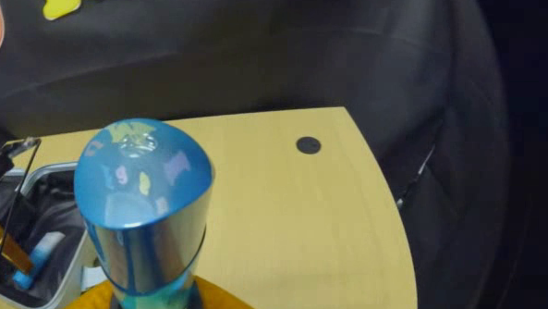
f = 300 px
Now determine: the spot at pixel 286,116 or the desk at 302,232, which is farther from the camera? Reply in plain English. The spot at pixel 286,116 is further.
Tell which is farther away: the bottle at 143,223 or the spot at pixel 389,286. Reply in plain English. Probably the spot at pixel 389,286.
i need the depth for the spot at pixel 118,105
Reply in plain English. It's about 74.7 cm away.
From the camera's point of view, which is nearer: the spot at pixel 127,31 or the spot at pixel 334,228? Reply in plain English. The nearer one is the spot at pixel 334,228.
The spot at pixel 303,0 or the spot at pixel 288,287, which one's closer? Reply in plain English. The spot at pixel 288,287, I think.
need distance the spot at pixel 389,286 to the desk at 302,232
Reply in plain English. Around 18.2 cm, point to point.
